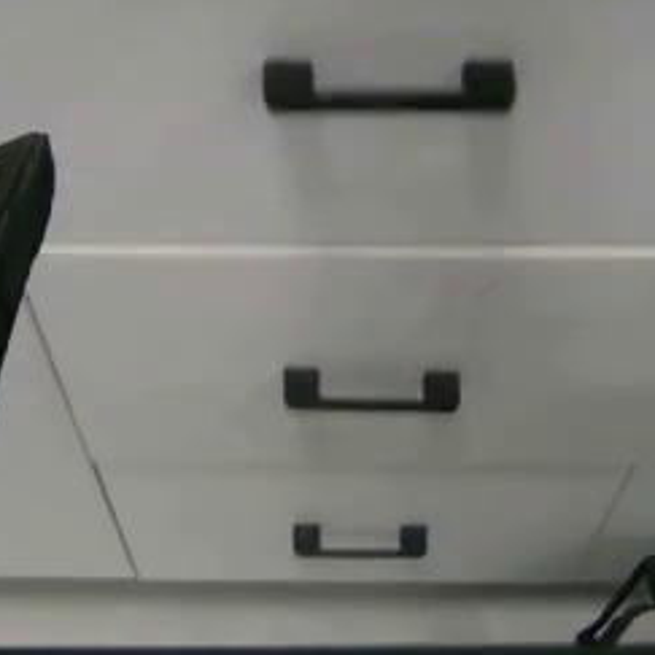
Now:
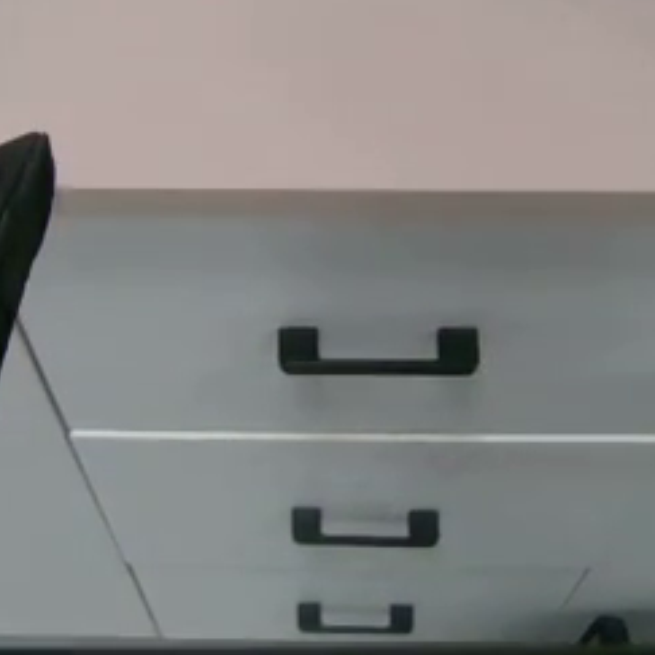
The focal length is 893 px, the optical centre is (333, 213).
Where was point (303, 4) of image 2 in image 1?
out of view
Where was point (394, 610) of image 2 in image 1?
[405, 533]
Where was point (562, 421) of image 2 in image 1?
[616, 220]
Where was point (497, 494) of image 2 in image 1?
[532, 344]
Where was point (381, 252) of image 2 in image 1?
out of view
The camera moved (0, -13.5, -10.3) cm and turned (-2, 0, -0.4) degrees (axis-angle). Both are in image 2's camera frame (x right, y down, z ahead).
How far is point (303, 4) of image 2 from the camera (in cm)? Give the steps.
In image 1: out of view, so can't triangulate
Estimated depth ≈ 43.8 cm
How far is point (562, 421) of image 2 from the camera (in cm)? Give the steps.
In image 1: (616, 220)
Lens distortion: small
With the camera's turn undone = (616, 220) rotated by (2, 0, 0.4) degrees = (616, 191)
Parallax in y = 191 - 421 = -230 px
Pixels from centre = 191 - 213 = -22 px
Depth = (focal length × move down - pixels from centre × move ahead) / parallax = (893 × (-13.5) - (-22) × (-10.3)) / (-230) = (-12055.5 - 226.6) / (-230) = -12282.1 / (-230) = 53.4 cm
